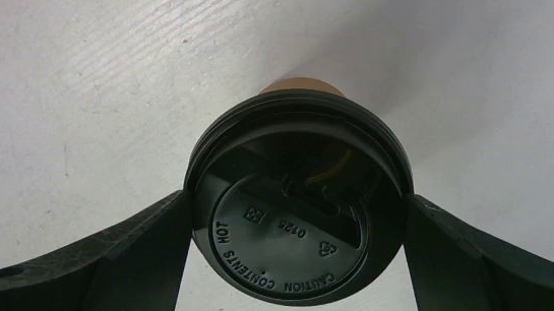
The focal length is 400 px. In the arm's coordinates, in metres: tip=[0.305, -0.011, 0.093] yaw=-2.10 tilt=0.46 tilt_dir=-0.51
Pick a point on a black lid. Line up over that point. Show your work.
Black lid: at (300, 178)
Going straight down, the gripper lands at: (295, 201)
Error right in the picture ≈ 0.003 m
Error up in the picture ≈ 0.013 m
Picture right, in the arm's axes = (cos(yaw), sin(yaw)) = (cos(-2.10), sin(-2.10)) = (-0.505, -0.863)
Picture up, in the arm's axes = (-sin(yaw), cos(yaw)) = (0.863, -0.505)
Move = error right * picture right + error up * picture up = 0.003 * (-0.505, -0.863) + 0.013 * (0.863, -0.505) = (0.010, -0.009) m
New position = tip + move = (0.305, -0.011) + (0.010, -0.009) = (0.315, -0.020) m
Distance to move = sqrt(0.010^2 + (-0.009)^2) = 0.013 m
Lined up before the move (within 0.02 m)? 0.013 < 0.02, so yes
